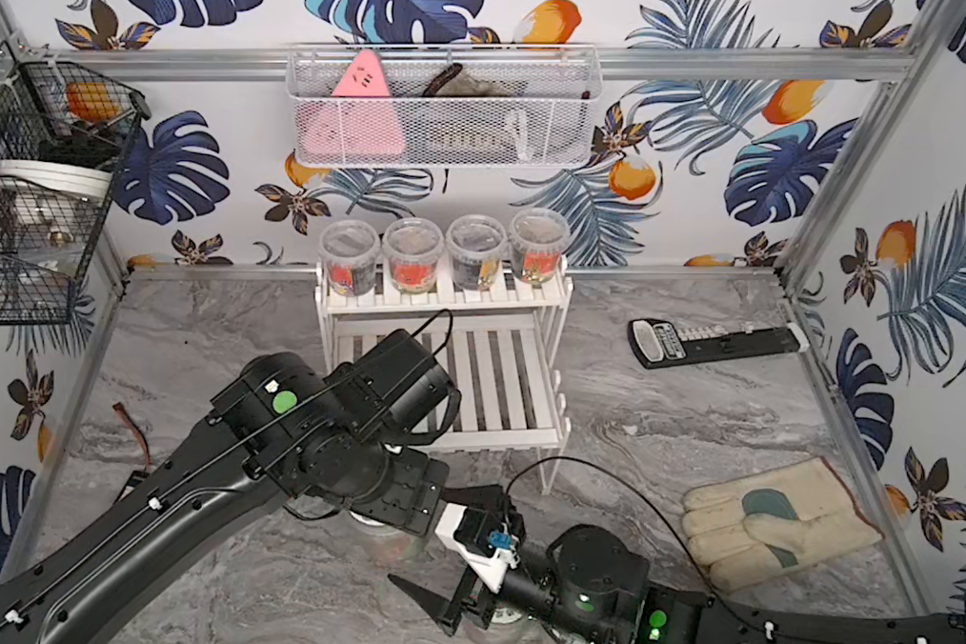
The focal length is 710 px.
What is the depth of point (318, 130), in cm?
91.5
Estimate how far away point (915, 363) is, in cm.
97.0
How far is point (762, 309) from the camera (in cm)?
119.4
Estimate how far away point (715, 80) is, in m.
1.003
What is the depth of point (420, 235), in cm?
80.0
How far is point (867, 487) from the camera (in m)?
1.018
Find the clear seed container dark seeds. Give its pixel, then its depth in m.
(477, 241), 0.809 m
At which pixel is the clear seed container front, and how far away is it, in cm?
(412, 246), 79.4 cm
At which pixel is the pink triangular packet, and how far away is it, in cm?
(345, 127), 89.3 cm
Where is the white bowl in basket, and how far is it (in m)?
(70, 179), 0.814 m
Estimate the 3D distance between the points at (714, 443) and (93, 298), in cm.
103.4
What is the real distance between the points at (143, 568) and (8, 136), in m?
0.797
